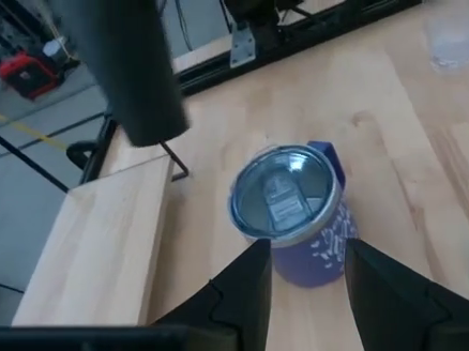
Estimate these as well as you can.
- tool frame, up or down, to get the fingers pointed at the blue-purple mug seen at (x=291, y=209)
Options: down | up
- down
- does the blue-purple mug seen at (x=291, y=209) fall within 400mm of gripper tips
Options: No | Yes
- Yes
